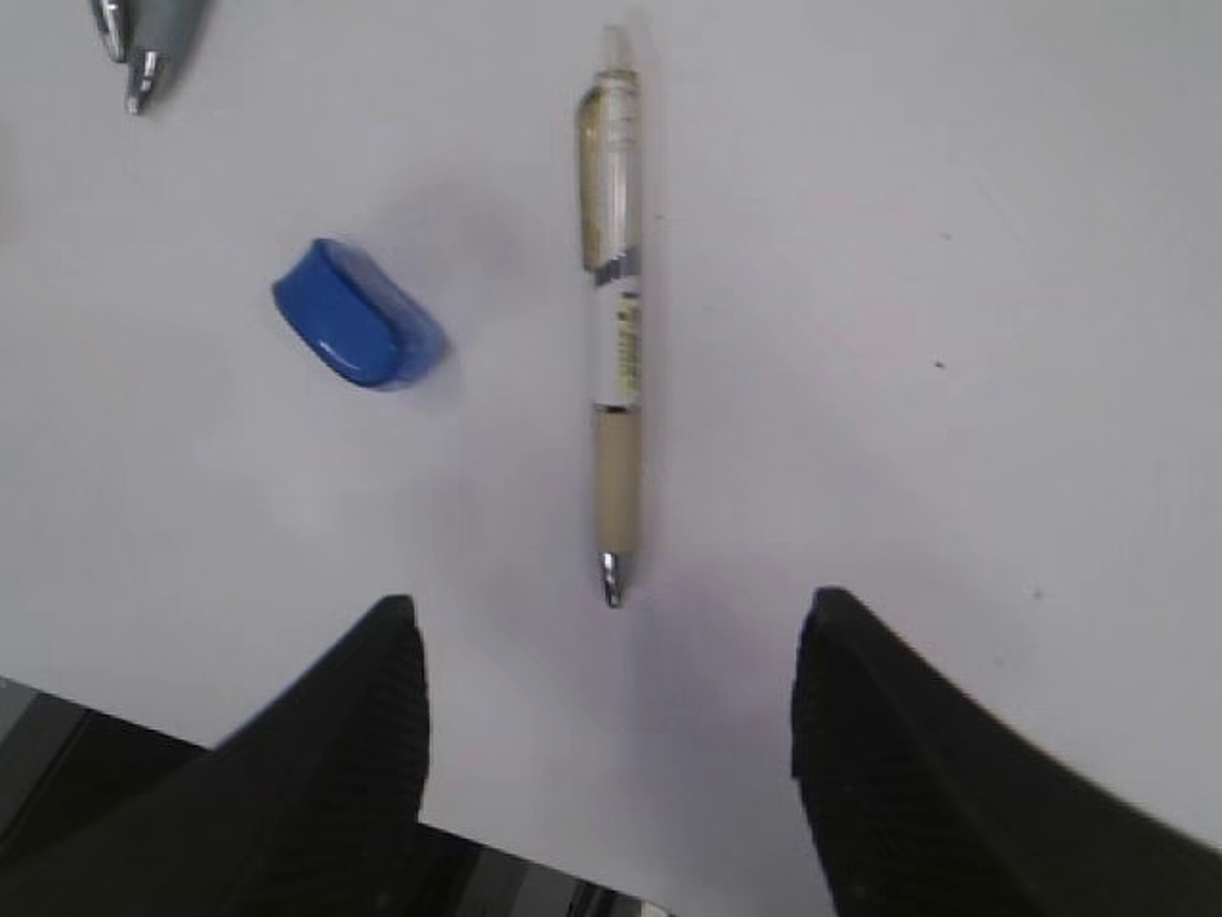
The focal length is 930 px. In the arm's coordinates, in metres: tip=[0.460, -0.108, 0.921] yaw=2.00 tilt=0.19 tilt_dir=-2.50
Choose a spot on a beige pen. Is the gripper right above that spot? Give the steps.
Beige pen: pixel (611, 362)
Where the gripper would land: (616, 406)
Offset right in the picture ≈ -0.001 m
Offset up in the picture ≈ 0.012 m
Picture right, in the arm's axes = (cos(yaw), sin(yaw)) = (cos(2.00), sin(2.00)) = (-0.416, 0.909)
Picture up, in the arm's axes = (-sin(yaw), cos(yaw)) = (-0.909, -0.416)
Move = offset right * picture right + offset up * picture up = -0.001 * (-0.416, 0.909) + 0.012 * (-0.909, -0.416) = (-0.010, -0.006) m
New position = tip + move = (0.460, -0.108) + (-0.010, -0.006) = (0.450, -0.114) m
Length of the move = sqrt((-0.010)^2 + (-0.006)^2) = 0.012 m
Lined up (within 0.02 m)? 0.012 < 0.02, so yes
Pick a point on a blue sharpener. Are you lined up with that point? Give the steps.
Blue sharpener: pixel (358, 314)
Where the gripper would land: (616, 406)
Offset right in the picture ≈ -0.060 m
Offset up in the picture ≈ 0.026 m
Picture right, in the arm's axes = (cos(yaw), sin(yaw)) = (cos(2.00), sin(2.00)) = (-0.416, 0.909)
Picture up, in the arm's axes = (-sin(yaw), cos(yaw)) = (-0.909, -0.416)
Move = offset right * picture right + offset up * picture up = -0.060 * (-0.416, 0.909) + 0.026 * (-0.909, -0.416) = (0.001, -0.065) m
New position = tip + move = (0.460, -0.108) + (0.001, -0.065) = (0.461, -0.173) m
Length of the move = sqrt(0.001^2 + (-0.065)^2) = 0.065 m
Lined up (within 0.02 m)? 0.065 >= 0.02, so no
